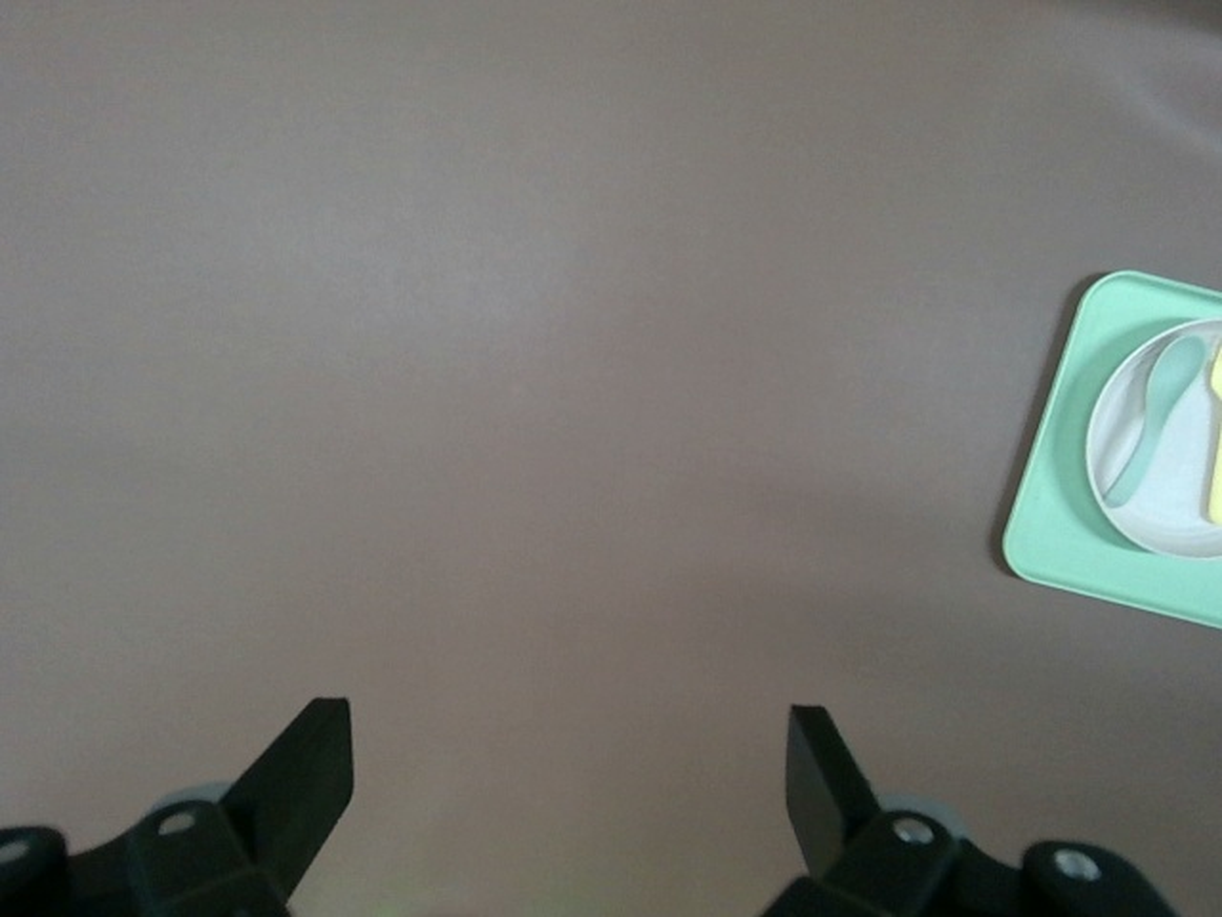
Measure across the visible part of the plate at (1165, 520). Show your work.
True span ~ 17.9 cm
Edge pixels: (1154, 337), (1154, 551)
Span in pixels = 551 - 337 = 214 px
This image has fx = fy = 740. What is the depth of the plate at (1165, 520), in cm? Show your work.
Depth = focal length * true span / span in pixels = 740 * 17.9 / 214 = 61.9 cm
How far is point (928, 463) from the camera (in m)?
0.627
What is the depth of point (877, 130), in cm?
59.4
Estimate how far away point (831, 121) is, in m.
0.594
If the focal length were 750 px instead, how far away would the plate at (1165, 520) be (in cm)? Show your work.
Depth = focal length * true span / span in pixels = 750 * 17.9 / 214 = 62.7 cm
